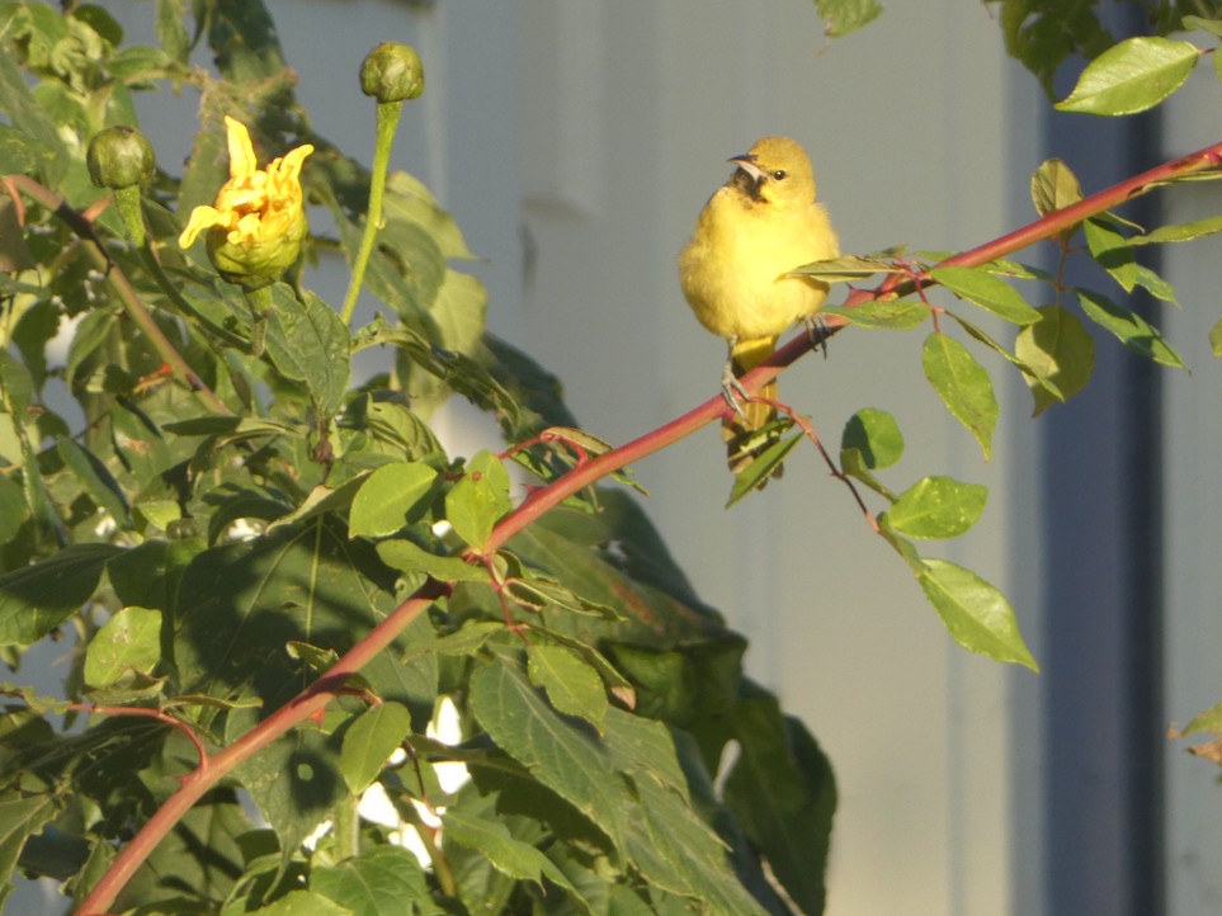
The green leaf at (292, 607) is approximately 0.09 metres in width.
The straight-line distance between the green leaf at (292, 607) and the plant stem at (374, 201) is 0.15 metres.
The width across the yellow flower works out to 0.04 metres.
From the viewpoint of this photo, the plant stem at (374, 201) is 1.02 metres away.
Taking its longest dimension, the green bud at (258, 254) measures about 0.03 metres.
Measured from the camera, the yellow flower is 0.98 metres away.
